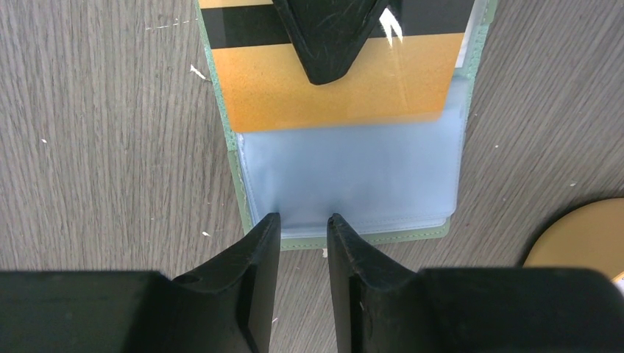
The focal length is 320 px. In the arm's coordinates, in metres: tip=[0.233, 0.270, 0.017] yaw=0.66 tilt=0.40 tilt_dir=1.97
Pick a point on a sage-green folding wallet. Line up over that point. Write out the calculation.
Sage-green folding wallet: pixel (358, 159)
Going straight down, the gripper lands at: (301, 217)
Gap right in the picture: about 0.025 m
Gap up in the picture: about 0.030 m
Picture right, in the arm's axes = (cos(yaw), sin(yaw)) = (cos(0.66), sin(0.66)) = (0.790, 0.613)
Picture up, in the arm's axes = (-sin(yaw), cos(yaw)) = (-0.613, 0.790)
Move = gap right * picture right + gap up * picture up = 0.025 * (0.790, 0.613) + 0.030 * (-0.613, 0.790) = (0.001, 0.039) m
New position = tip + move = (0.233, 0.270) + (0.001, 0.039) = (0.234, 0.309) m
Length of the move = sqrt(0.001^2 + 0.039^2) = 0.039 m
Lined up already (within 0.02 m)? 0.039 >= 0.02, so no
